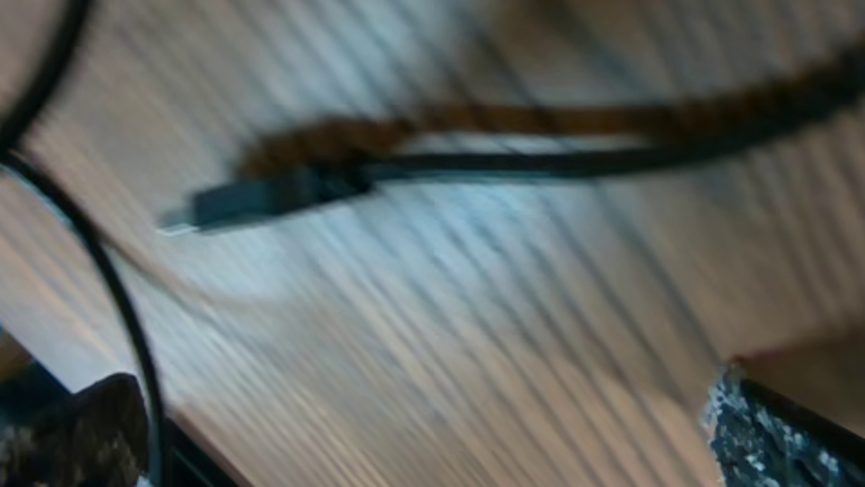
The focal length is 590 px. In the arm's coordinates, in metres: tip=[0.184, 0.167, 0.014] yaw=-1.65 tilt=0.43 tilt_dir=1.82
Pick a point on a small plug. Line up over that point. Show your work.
Small plug: at (260, 199)
Going straight down, the gripper lands at: (480, 314)
Offset right in the image ≈ -0.035 m
Offset up in the image ≈ 0.026 m
Image right, in the arm's axes = (cos(yaw), sin(yaw)) = (cos(-1.65), sin(-1.65)) = (-0.079, -0.997)
Image up, in the arm's axes = (-sin(yaw), cos(yaw)) = (0.997, -0.079)
Move = offset right × image right + offset up × image up = -0.035 × (-0.079, -0.997) + 0.026 × (0.997, -0.079) = (0.029, 0.033) m
New position = tip + move = (0.184, 0.167) + (0.029, 0.033) = (0.213, 0.200) m
Length of the move = √(0.029² + 0.033²) = 0.044 m
Lined up to begin with (within 0.02 m)? 0.044 ≥ 0.02, so no
